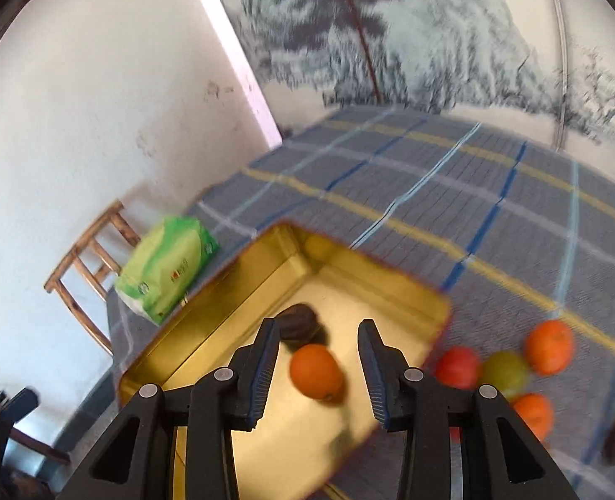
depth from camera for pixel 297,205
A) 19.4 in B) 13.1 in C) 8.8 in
B
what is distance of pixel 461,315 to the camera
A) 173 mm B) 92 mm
A
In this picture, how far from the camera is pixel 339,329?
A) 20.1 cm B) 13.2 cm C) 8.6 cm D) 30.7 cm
A
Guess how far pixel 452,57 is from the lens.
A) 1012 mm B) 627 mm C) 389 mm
C
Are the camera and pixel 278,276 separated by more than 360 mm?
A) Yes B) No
B
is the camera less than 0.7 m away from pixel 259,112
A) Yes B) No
B
